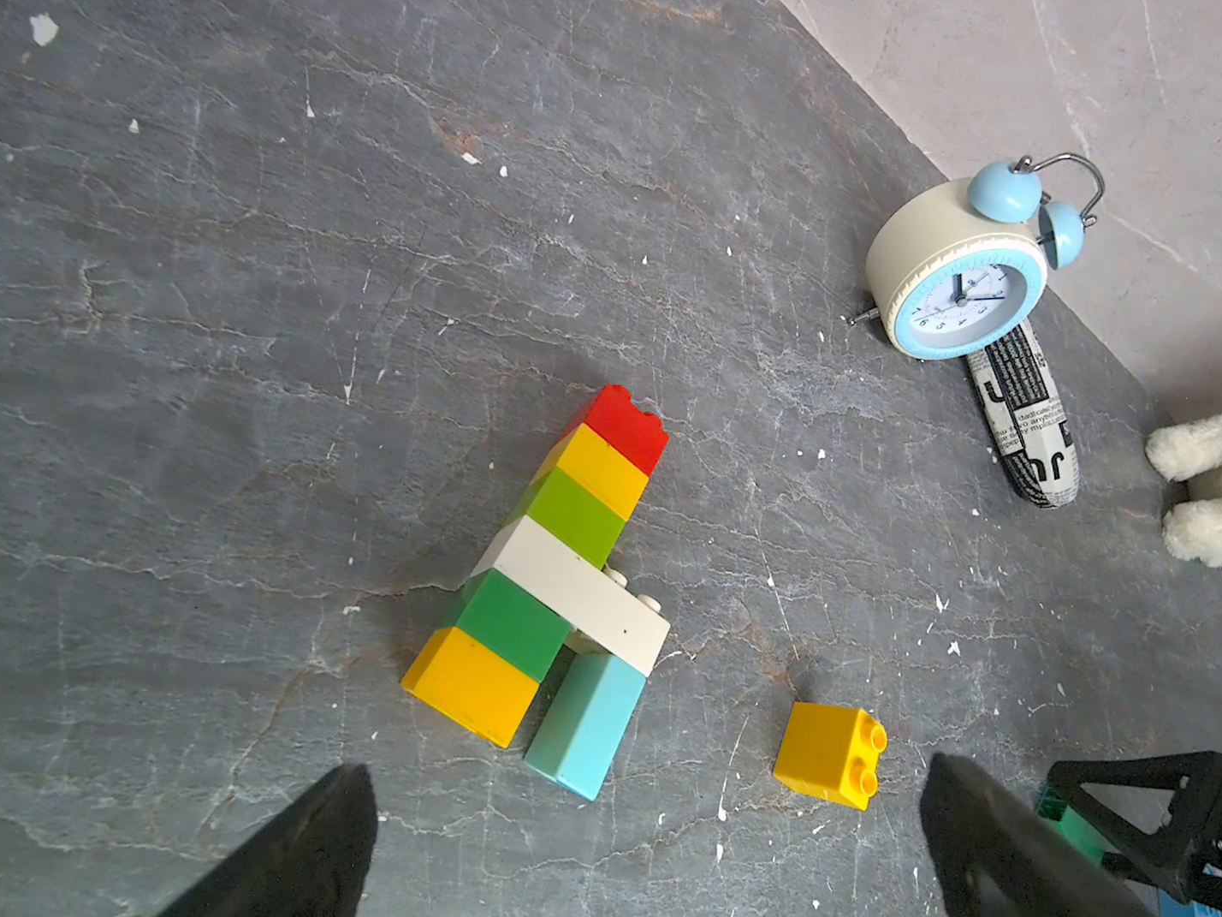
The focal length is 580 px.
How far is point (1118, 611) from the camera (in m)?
0.44
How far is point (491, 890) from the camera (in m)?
0.18
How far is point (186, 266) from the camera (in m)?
0.18
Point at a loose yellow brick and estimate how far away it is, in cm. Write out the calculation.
Location: (832, 754)
Edge pixels: (784, 738), (878, 765)
Size in the image = sqrt((878 - 784)^2 + (765 - 738)^2) = 98 px
Actual size ≈ 3.9 cm
Distance from the camera = focal length * actual size / size in the image = 580 * 3.9 / 98 = 23.1 cm
